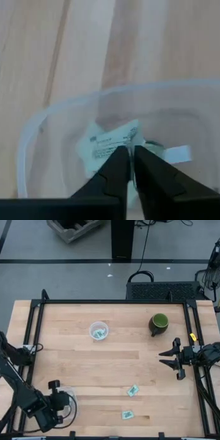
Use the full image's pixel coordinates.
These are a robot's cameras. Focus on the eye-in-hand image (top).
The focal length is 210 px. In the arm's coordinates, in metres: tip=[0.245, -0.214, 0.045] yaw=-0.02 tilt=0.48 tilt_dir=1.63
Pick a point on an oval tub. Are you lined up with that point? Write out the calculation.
Oval tub: at (35, 132)
Spot straight below the gripper: (125, 148)
Error right in the picture ≈ -0.078 m
Error up in the picture ≈ 0.013 m
Picture right, in the arm's axes = (cos(yaw), sin(yaw)) = (cos(-0.02), sin(-0.02)) = (1.000, -0.020)
Picture up, in the arm's axes = (-sin(yaw), cos(yaw)) = (0.020, 1.000)
Move = error right × picture right + error up × picture up = -0.078 × (1.000, -0.020) + 0.013 × (0.020, 1.000) = (-0.078, 0.015) m
Goal = tip + move = (0.245, -0.214) + (-0.078, 0.015) = (0.167, -0.199) m
Length of the move = √((-0.078)² + 0.015²) = 0.079 m
Lined up (within 0.02 m)? 0.079 ≥ 0.02, so no
